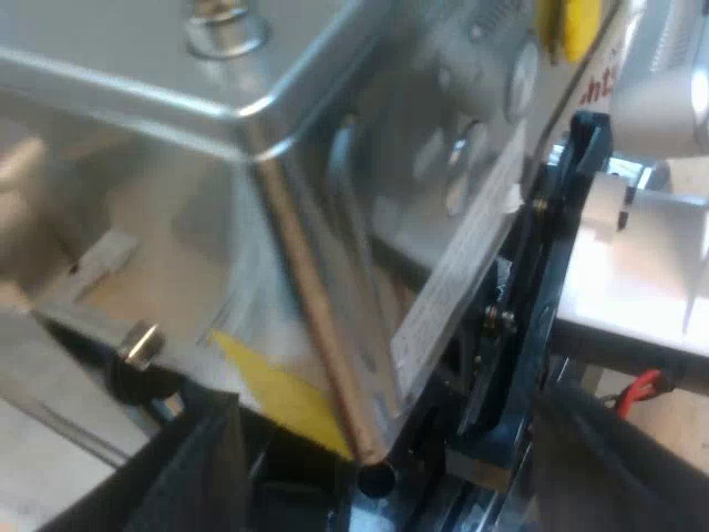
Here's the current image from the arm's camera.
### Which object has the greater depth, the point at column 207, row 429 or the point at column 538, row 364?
point at column 538, row 364

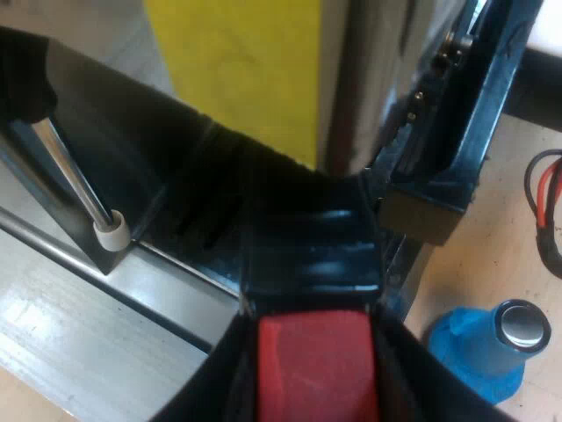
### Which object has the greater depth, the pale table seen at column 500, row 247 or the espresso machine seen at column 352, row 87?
pale table

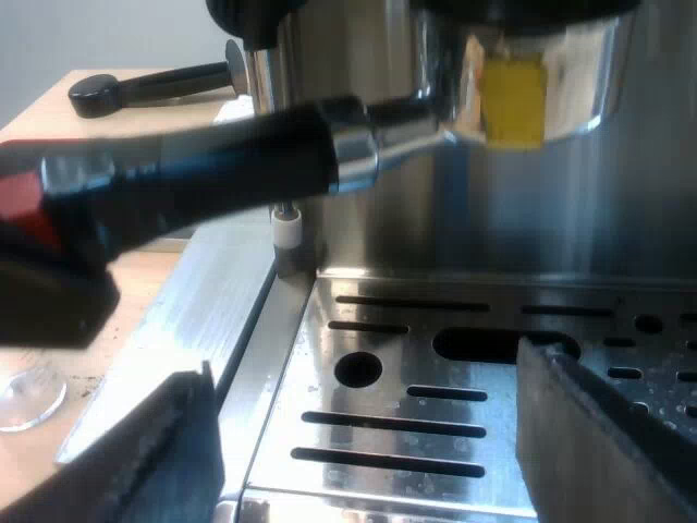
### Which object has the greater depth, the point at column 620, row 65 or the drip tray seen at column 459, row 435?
drip tray seen at column 459, row 435

